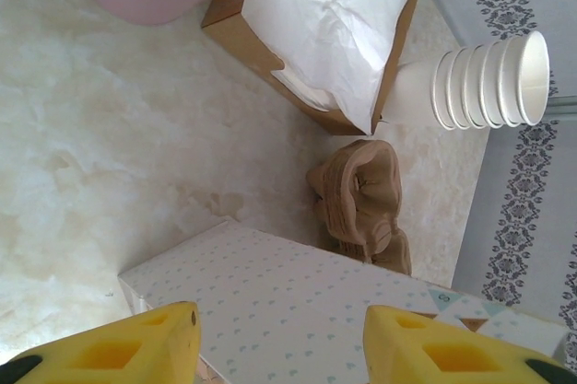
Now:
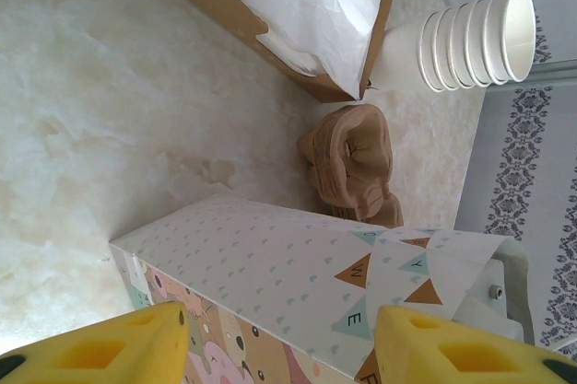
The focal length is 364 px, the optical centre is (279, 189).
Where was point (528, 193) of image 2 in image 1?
[533, 227]
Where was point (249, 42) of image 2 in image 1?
[263, 76]
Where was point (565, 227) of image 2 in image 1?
[571, 264]
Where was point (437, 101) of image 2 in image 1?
[444, 133]
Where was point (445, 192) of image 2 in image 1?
[450, 223]
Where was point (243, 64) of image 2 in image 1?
[257, 96]
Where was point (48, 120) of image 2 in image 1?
[59, 153]
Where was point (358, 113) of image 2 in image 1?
[369, 150]
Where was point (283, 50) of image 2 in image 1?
[298, 85]
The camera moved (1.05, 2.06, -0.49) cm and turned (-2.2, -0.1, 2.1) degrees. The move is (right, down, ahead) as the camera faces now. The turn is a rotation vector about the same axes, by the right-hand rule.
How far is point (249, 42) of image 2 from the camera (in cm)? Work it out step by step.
In image 1: (263, 76)
Lens distortion: small
Corrected for the turn = (263, 76) rotated by (2.2, 0.1, -2.1) degrees = (259, 61)
Disparity in y = 61 − 42 = 19 px
Pixels from centre = 61 − 189 = -128 px
Depth = (focal length × move down − pixels from centre × move ahead) / disparity = (364 × 2.06 − (-128) × (-0.49)) / 19 = (749.84 − 62.72) / 19 = 687.12 / 19 = 36.2 cm
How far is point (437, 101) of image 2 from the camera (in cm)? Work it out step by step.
In image 1: (444, 133)
Lens distortion: small
Corrected for the turn = (444, 133) rotated by (2.2, 0.1, -2.1) degrees = (443, 112)
Disparity in y = 112 − 101 = 11 px
Pixels from centre = 112 − 189 = -77 px
Depth = (focal length × move down − pixels from centre × move ahead) / disparity = (364 × 2.06 − (-77) × (-0.49)) / 11 = (749.84 − 37.73) / 11 = 712.11 / 11 = 64.7 cm
